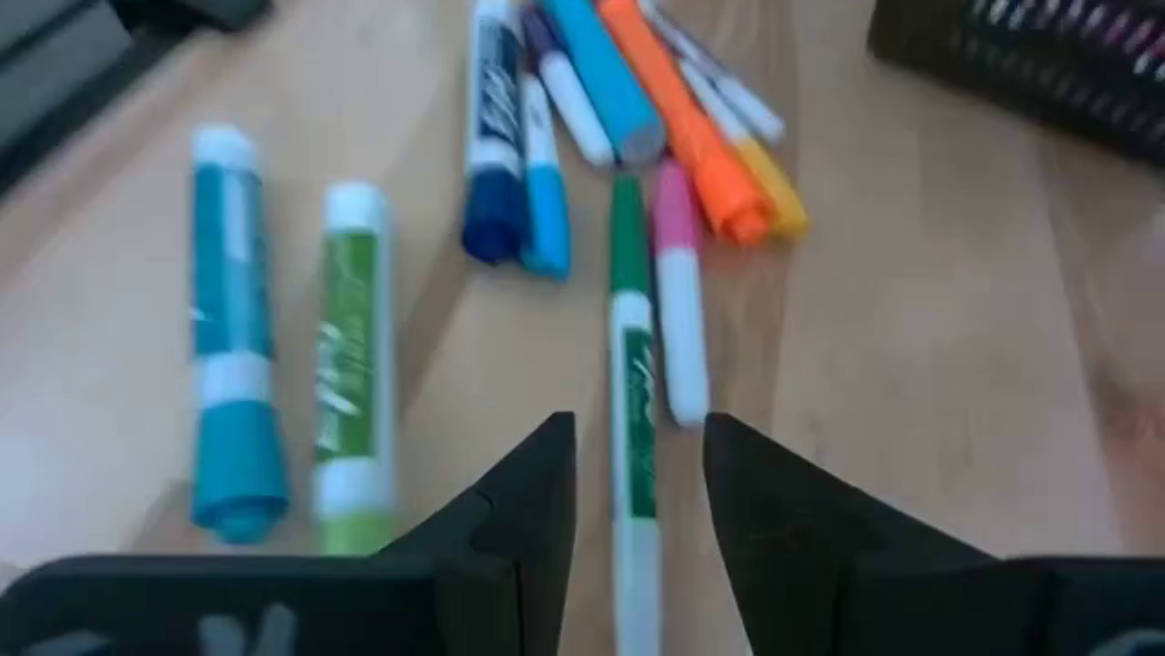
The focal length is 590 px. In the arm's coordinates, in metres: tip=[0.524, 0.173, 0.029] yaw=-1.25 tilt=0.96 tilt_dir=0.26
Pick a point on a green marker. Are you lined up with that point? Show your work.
Green marker: at (634, 438)
Spot straight below the gripper: (622, 481)
Offset right in the image ≈ 0.002 m
Offset up in the image ≈ 0.010 m
Image right, in the arm's axes = (cos(yaw), sin(yaw)) = (cos(-1.25), sin(-1.25)) = (0.315, -0.949)
Image up, in the arm's axes = (-sin(yaw), cos(yaw)) = (0.949, 0.315)
Move = offset right × image right + offset up × image up = 0.002 × (0.315, -0.949) + 0.010 × (0.949, 0.315) = (0.010, 0.001) m
Target = tip + move = (0.524, 0.173) + (0.010, 0.001) = (0.534, 0.174) m
Length of the move = √(0.010² + 0.001²) = 0.010 m
Lined up (within 0.02 m)? 0.010 < 0.02, so yes
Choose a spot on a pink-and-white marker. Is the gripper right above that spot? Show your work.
Pink-and-white marker: at (678, 312)
Spot straight below the gripper: (622, 481)
Offset right in the image ≈ 0.015 m
Offset up in the image ≈ 0.047 m
Image right, in the arm's axes = (cos(yaw), sin(yaw)) = (cos(-1.25), sin(-1.25)) = (0.315, -0.949)
Image up, in the arm's axes = (-sin(yaw), cos(yaw)) = (0.949, 0.315)
Move = offset right × image right + offset up × image up = 0.015 × (0.315, -0.949) + 0.047 × (0.949, 0.315) = (0.049, 0.001) m
Target = tip + move = (0.524, 0.173) + (0.049, 0.001) = (0.573, 0.174) m
Length of the move = √(0.049² + 0.001²) = 0.049 m
Lined up (within 0.02 m)? 0.049 ≥ 0.02, so no
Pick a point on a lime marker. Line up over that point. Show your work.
Lime marker: at (350, 365)
Spot straight below the gripper: (622, 481)
Offset right in the image ≈ -0.062 m
Offset up in the image ≈ 0.022 m
Image right, in the arm's axes = (cos(yaw), sin(yaw)) = (cos(-1.25), sin(-1.25)) = (0.315, -0.949)
Image up, in the arm's axes = (-sin(yaw), cos(yaw)) = (0.949, 0.315)
Move = offset right × image right + offset up × image up = -0.062 × (0.315, -0.949) + 0.022 × (0.949, 0.315) = (0.001, 0.066) m
Target = tip + move = (0.524, 0.173) + (0.001, 0.066) = (0.525, 0.239) m
Length of the move = √(0.001² + 0.066²) = 0.066 m
Already lined up (within 0.02 m)? 0.066 ≥ 0.02, so no
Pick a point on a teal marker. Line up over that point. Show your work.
Teal marker: at (232, 365)
Spot straight below the gripper: (622, 481)
Offset right in the image ≈ -0.089 m
Offset up in the image ≈ 0.021 m
Image right, in the arm's axes = (cos(yaw), sin(yaw)) = (cos(-1.25), sin(-1.25)) = (0.315, -0.949)
Image up, in the arm's axes = (-sin(yaw), cos(yaw)) = (0.949, 0.315)
Move = offset right × image right + offset up × image up = -0.089 × (0.315, -0.949) + 0.021 × (0.949, 0.315) = (-0.008, 0.091) m
Target = tip + move = (0.524, 0.173) + (-0.008, 0.091) = (0.516, 0.264) m
Length of the move = √((-0.008)² + 0.091²) = 0.091 m
Already lined up (within 0.02 m)? 0.091 ≥ 0.02, so no
